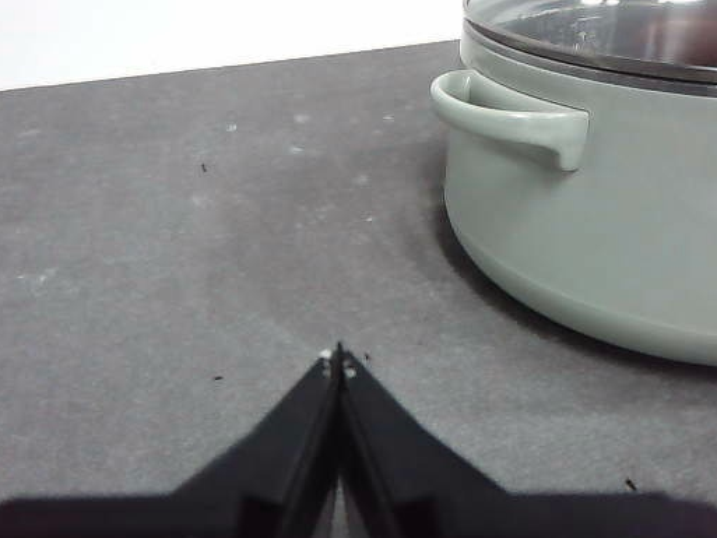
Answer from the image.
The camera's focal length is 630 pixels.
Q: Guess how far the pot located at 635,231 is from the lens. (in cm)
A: 25.4 cm
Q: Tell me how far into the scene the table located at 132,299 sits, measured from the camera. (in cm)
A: 36.0 cm
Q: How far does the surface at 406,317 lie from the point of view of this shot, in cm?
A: 33.9 cm
